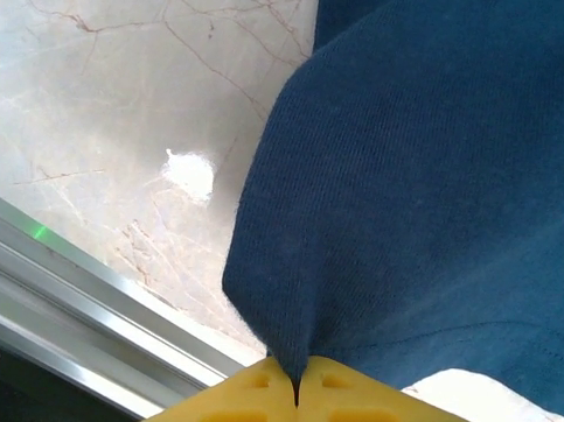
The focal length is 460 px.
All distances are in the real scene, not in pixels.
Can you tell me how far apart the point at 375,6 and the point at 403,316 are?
0.078 m

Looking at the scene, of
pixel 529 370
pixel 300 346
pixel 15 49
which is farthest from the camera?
pixel 529 370

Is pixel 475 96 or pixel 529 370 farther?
pixel 529 370

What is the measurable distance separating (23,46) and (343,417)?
4.42 inches

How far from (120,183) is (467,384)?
127mm

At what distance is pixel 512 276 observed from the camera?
0.418 feet

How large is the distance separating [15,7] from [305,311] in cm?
10.0

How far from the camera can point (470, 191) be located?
114mm

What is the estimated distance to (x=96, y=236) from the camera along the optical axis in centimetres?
13.4

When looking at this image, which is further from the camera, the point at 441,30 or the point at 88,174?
the point at 88,174

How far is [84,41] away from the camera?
113 millimetres

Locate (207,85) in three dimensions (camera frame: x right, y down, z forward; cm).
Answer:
(-1.9, -3.2, 11.6)

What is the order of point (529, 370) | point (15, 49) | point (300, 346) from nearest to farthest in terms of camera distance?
point (300, 346) < point (15, 49) < point (529, 370)

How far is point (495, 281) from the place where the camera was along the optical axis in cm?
12.7

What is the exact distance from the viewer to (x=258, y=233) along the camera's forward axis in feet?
0.347

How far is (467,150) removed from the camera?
11.2cm

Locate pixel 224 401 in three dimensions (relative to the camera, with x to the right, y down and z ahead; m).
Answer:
(-0.009, 0.030, 0.072)

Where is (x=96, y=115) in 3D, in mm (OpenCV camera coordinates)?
(-48, -25, 120)

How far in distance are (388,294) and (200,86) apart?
0.233 ft

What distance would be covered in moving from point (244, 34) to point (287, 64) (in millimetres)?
13

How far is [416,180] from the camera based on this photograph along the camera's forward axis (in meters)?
0.113

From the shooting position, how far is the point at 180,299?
0.141 meters
